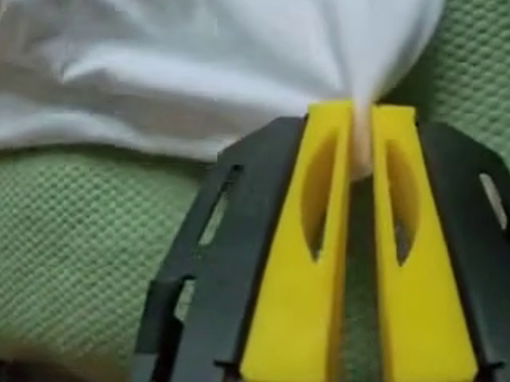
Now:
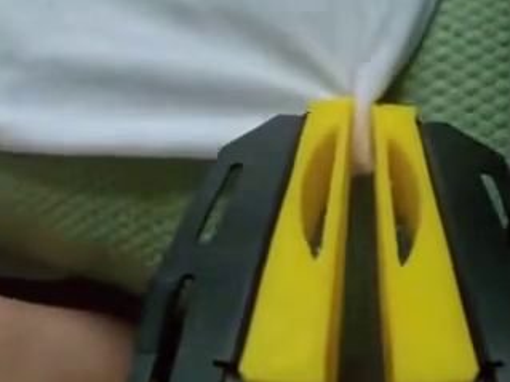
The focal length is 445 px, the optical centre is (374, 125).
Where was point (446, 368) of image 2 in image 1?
on the gripper
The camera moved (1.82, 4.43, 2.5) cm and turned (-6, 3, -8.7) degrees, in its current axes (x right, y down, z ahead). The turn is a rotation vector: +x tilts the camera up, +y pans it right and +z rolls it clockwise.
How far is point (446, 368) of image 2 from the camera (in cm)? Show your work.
Same point in image 1: it moves with the camera, so can't triangulate
Depth ≈ 6.1 cm
